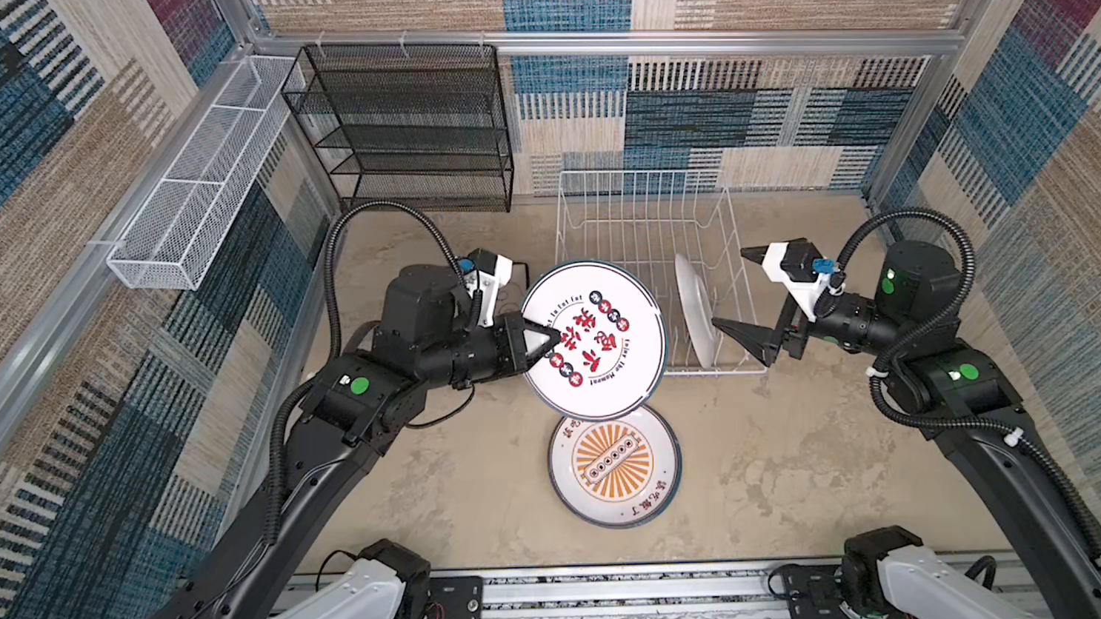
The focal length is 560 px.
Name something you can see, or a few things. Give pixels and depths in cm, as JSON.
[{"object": "black mesh shelf rack", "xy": [396, 128], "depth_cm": 111.7}]
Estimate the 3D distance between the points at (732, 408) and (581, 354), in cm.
37.0
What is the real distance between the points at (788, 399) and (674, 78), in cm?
61.0
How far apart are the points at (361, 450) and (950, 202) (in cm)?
104.5
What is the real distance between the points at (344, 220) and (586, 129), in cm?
64.3
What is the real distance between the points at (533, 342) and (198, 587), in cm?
36.7
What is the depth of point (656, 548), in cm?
79.8
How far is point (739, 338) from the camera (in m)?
0.640
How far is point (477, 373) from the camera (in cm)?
59.2
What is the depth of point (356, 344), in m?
0.535
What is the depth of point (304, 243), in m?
1.143
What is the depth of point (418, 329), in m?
0.516
